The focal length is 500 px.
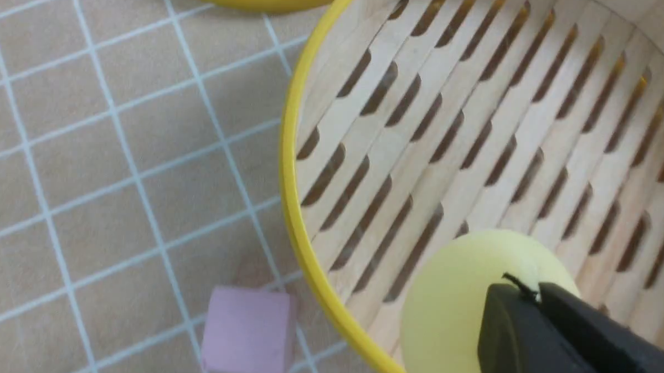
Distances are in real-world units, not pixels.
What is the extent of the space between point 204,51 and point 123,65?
0.150 ft

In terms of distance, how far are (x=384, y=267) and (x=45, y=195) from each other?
0.594 ft

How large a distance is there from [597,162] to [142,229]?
230 millimetres

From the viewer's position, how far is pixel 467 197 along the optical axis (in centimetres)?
24.2

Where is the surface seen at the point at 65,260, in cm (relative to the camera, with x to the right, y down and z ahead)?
(-13.5, 3.8, 25.4)

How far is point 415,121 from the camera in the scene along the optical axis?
252 mm

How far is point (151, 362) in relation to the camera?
0.791 ft

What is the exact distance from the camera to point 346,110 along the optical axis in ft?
0.822

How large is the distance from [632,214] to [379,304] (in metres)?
0.129

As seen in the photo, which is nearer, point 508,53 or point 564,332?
point 564,332

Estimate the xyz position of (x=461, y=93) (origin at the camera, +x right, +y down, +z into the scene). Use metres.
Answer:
(0.066, -0.047, 0.256)

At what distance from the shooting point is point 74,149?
27.0cm

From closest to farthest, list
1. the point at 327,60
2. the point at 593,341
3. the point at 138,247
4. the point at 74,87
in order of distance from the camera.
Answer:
the point at 593,341 < the point at 327,60 < the point at 138,247 < the point at 74,87

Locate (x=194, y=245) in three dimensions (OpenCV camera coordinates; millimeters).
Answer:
(-71, 31, 258)

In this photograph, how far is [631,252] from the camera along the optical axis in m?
0.239

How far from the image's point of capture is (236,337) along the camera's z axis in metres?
0.211

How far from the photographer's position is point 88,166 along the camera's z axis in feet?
0.879

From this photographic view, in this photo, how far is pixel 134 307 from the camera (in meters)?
0.248

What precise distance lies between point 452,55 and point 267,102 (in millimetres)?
102

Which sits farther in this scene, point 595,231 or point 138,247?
point 138,247

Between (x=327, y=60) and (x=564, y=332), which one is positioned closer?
(x=564, y=332)

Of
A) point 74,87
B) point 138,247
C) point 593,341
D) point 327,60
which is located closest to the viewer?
point 593,341

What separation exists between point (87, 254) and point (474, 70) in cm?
21.9
